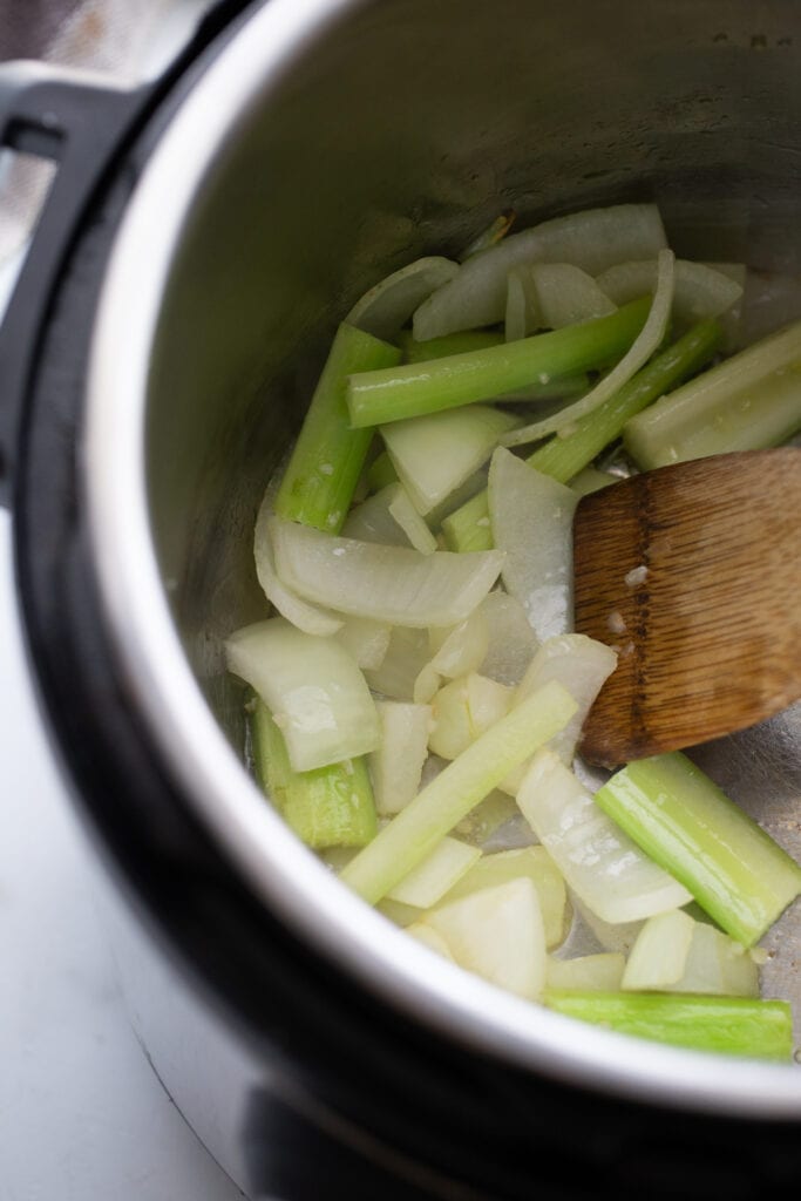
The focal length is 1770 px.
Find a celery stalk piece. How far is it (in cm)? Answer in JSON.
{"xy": [491, 368], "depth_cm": 40.5}
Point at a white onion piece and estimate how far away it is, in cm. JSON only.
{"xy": [543, 248], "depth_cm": 41.6}
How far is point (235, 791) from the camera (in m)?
0.288
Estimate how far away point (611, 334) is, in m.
0.415
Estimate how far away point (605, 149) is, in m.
0.404
